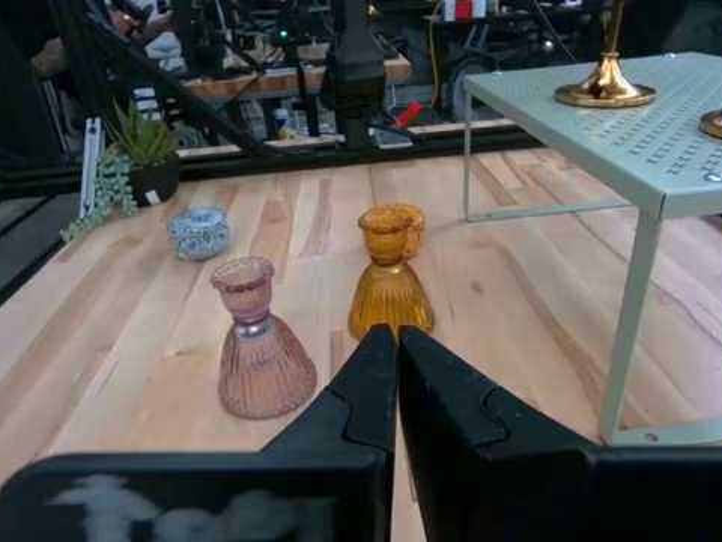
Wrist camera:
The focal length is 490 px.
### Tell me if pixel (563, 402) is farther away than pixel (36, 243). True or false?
False.

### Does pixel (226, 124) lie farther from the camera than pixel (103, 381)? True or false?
True.

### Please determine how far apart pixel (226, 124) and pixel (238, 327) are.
About 0.50 meters.

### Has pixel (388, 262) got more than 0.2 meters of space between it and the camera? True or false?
True.

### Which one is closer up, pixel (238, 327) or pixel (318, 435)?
Pixel (318, 435).

